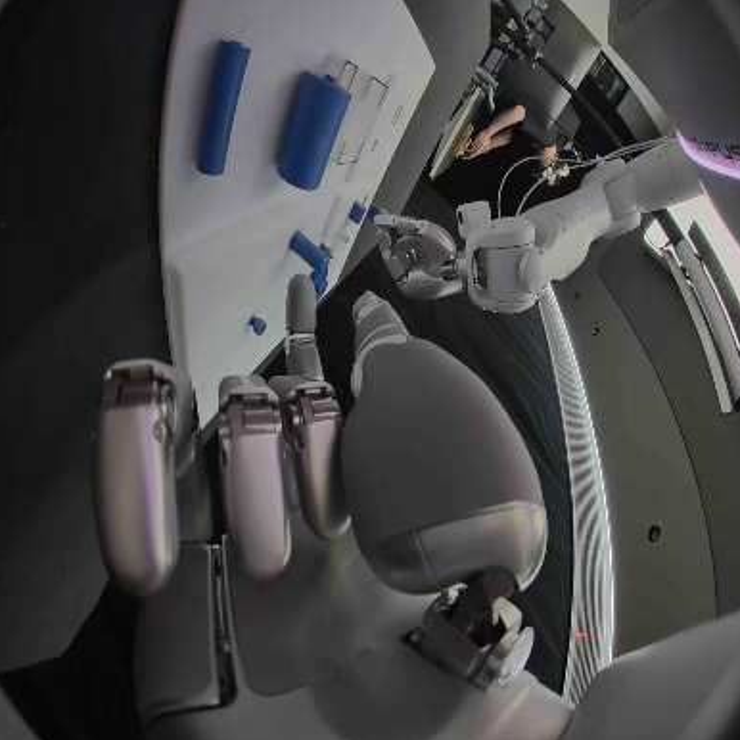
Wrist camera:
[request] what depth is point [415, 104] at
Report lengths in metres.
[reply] 0.296 metres.
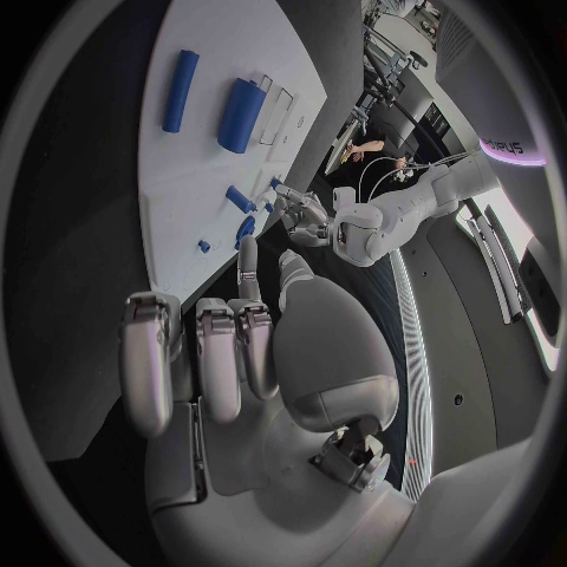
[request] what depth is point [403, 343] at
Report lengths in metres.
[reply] 1.630 metres.
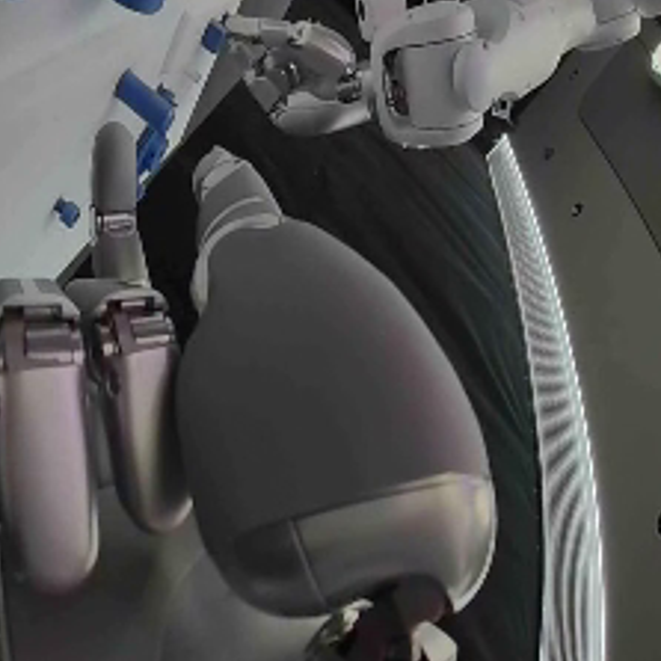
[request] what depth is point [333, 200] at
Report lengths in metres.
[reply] 1.511 metres.
